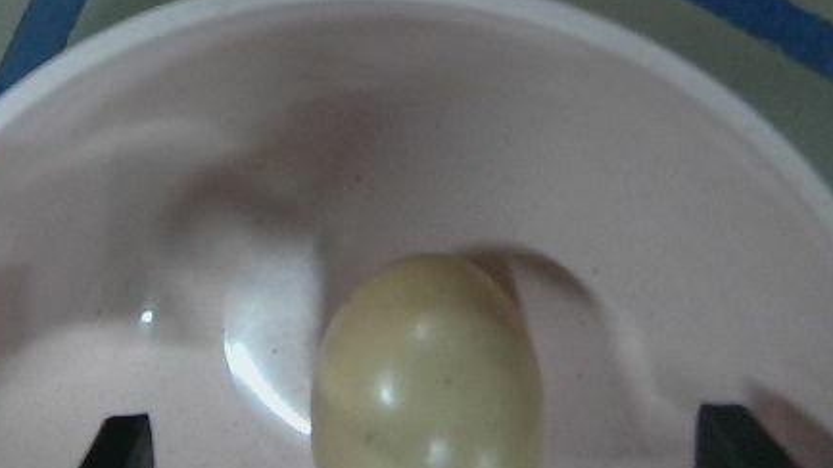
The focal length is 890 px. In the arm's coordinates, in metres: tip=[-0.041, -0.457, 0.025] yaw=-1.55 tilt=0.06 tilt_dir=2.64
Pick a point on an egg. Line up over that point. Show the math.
Egg: at (427, 405)
Going straight down, the gripper lands at: (417, 434)
Error right in the image ≈ 0.001 m
Error up in the image ≈ 0.010 m
Image right, in the arm's axes = (cos(yaw), sin(yaw)) = (cos(-1.55), sin(-1.55)) = (0.021, -1.000)
Image up, in the arm's axes = (-sin(yaw), cos(yaw)) = (1.000, 0.021)
Move = error right × image right + error up × image up = 0.001 × (0.021, -1.000) + 0.010 × (1.000, 0.021) = (0.010, -0.001) m
Target = tip + move = (-0.041, -0.457) + (0.010, -0.001) = (-0.031, -0.458) m
Distance to move = √(0.010² + (-0.001)²) = 0.010 m
Lined up to begin with (within 0.02 m)? 0.010 < 0.02, so yes
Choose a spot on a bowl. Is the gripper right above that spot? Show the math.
Bowl: at (144, 233)
Going straight down, the gripper lands at: (417, 434)
Error right in the image ≈ -0.050 m
Error up in the image ≈ 0.035 m
Image right, in the arm's axes = (cos(yaw), sin(yaw)) = (cos(-1.55), sin(-1.55)) = (0.021, -1.000)
Image up, in the arm's axes = (-sin(yaw), cos(yaw)) = (1.000, 0.021)
Move = error right × image right + error up × image up = -0.050 × (0.021, -1.000) + 0.035 × (1.000, 0.021) = (0.034, 0.051) m
Target = tip + move = (-0.041, -0.457) + (0.034, 0.051) = (-0.007, -0.406) m
Distance to move = √(0.034² + 0.051²) = 0.061 m
Lined up (within 0.02 m)? 0.061 ≥ 0.02, so no
